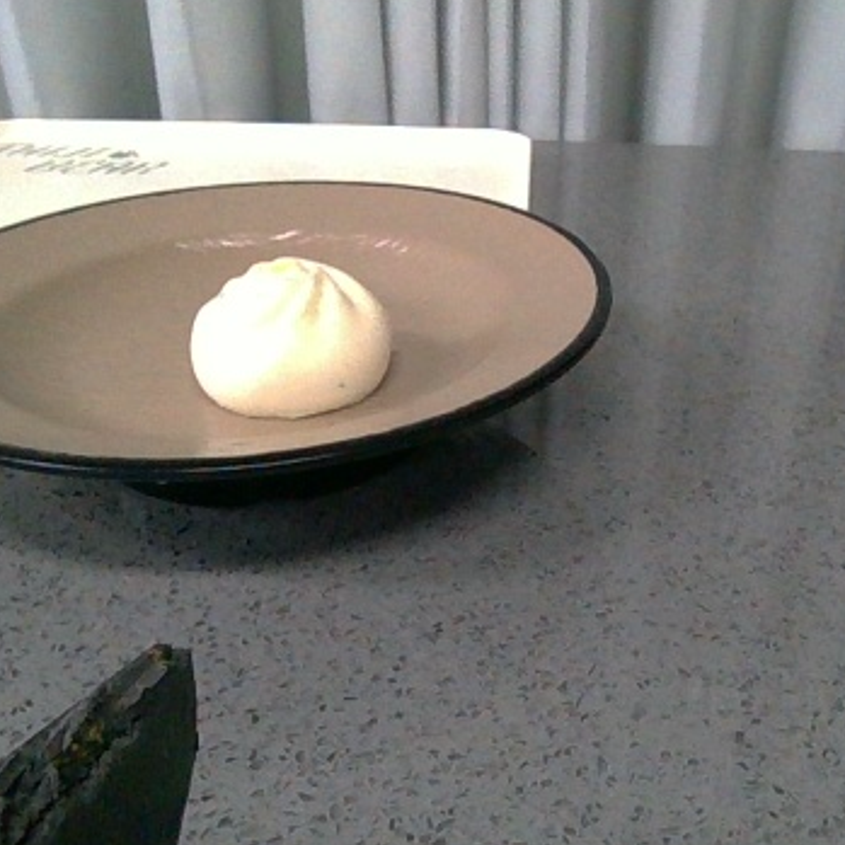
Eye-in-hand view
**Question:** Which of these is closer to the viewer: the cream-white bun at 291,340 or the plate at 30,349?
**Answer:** cream-white bun

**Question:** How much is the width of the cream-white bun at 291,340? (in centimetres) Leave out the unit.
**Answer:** 5.8

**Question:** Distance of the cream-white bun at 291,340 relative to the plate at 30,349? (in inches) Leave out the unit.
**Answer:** 4.1

